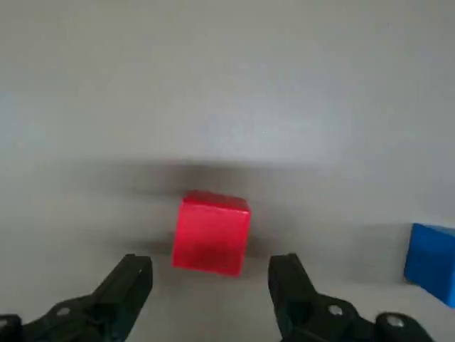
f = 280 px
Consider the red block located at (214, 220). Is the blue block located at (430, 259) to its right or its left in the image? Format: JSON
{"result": "right"}
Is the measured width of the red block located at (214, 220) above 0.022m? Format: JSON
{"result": true}
